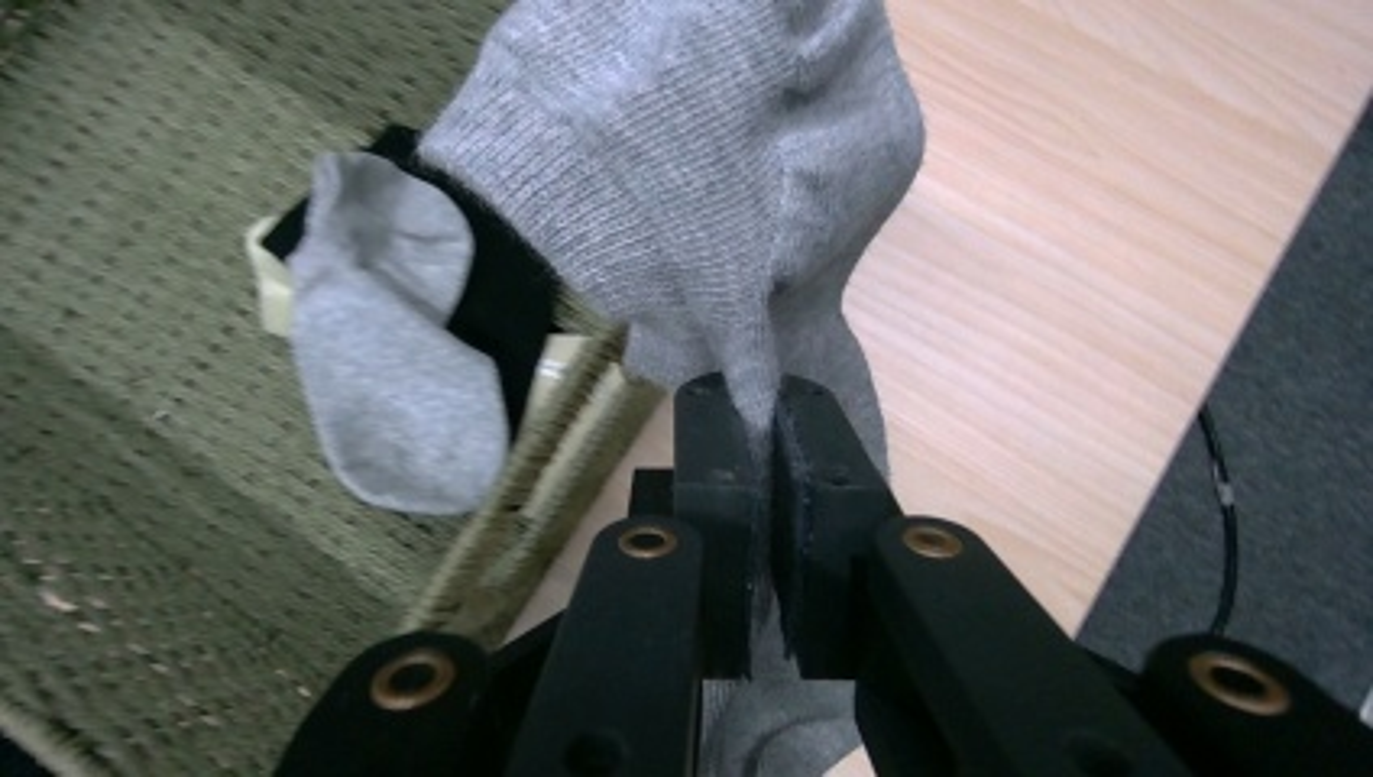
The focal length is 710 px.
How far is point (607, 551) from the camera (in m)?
0.071
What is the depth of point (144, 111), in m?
0.347
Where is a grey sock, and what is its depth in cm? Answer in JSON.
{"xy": [403, 386], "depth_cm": 26.8}
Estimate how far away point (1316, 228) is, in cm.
95.5
